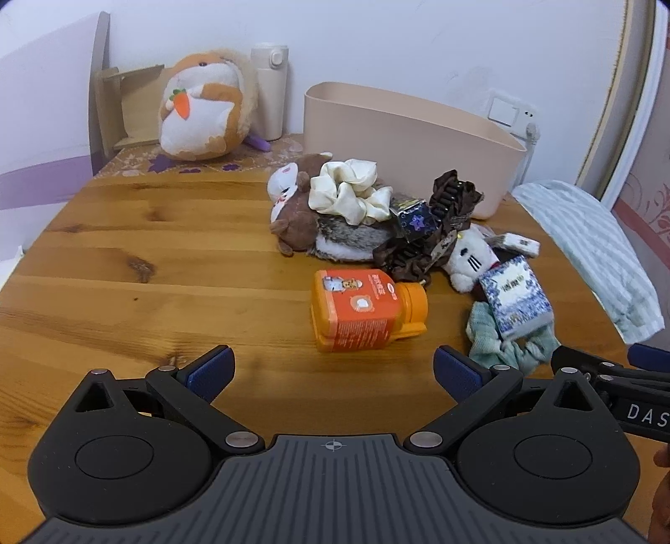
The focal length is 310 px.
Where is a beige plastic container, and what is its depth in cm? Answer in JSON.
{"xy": [415, 138], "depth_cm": 32.7}
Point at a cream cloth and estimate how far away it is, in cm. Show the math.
Position in the image: (343, 189)
Opposite edges: (310, 187), (390, 195)
Apparent size = sqrt((390 - 310)^2 + (195 - 187)^2) = 80 px
Real size ≈ 7.1 cm
Depth = focal length * real size / apparent size = 310 * 7.1 / 80 = 27.5 cm
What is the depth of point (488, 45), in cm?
45.8
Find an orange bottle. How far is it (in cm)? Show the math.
Position in the image: (359, 309)
Opposite edges: (369, 269), (369, 348)
Apparent size = 348 - 269 = 79 px
Real size ≈ 5.8 cm
Depth = focal length * real size / apparent size = 310 * 5.8 / 79 = 22.8 cm
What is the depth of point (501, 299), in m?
0.234
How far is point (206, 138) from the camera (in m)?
0.380
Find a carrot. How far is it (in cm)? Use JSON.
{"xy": [180, 98], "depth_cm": 34.9}
